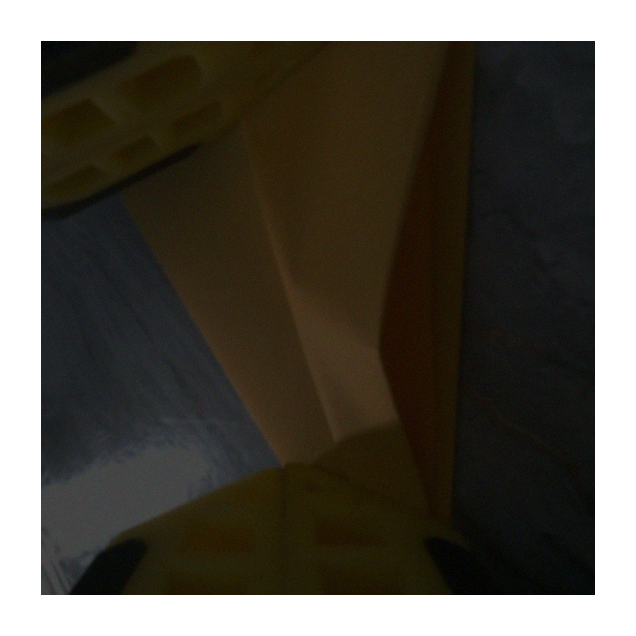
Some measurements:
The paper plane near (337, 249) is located 2.0 in from the end effector's fingertips.
